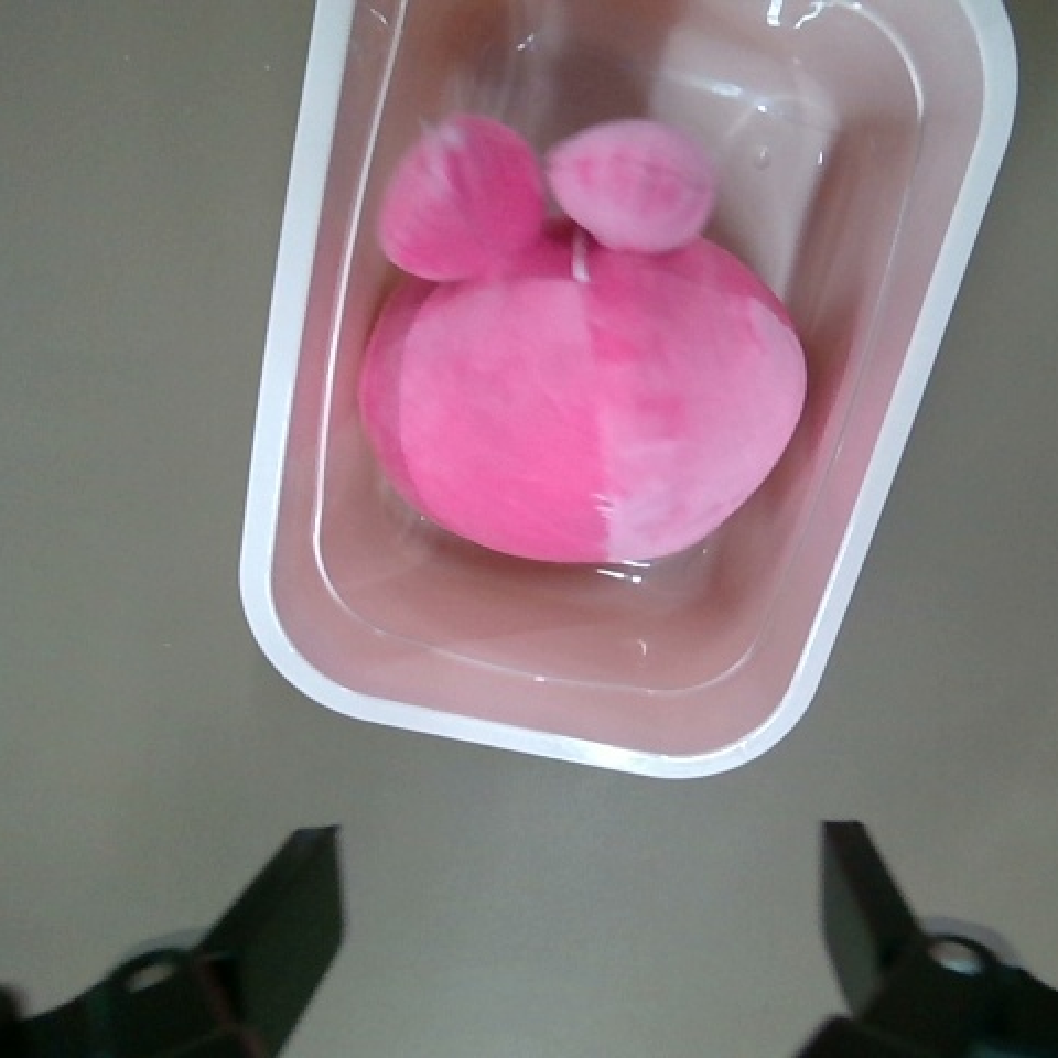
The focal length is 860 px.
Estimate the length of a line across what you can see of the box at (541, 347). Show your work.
Actual span ≈ 23.7 cm
Edge pixels: (273, 309), (919, 401)
Span in the image = √((919 − 273)² + (401 − 309)²) = 653 px
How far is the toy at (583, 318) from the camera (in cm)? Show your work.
Actual span ≈ 15.4 cm
Edge pixels: (575, 561), (591, 127)
Span in the image = √((591 − 575)² + (561 − 127)²) = 434 px
Depth = focal length × actual span / span in the image = 860 × 15.4 / 434 = 30.5 cm
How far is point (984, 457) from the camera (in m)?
0.478
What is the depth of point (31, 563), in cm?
46.4
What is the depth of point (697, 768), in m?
0.357
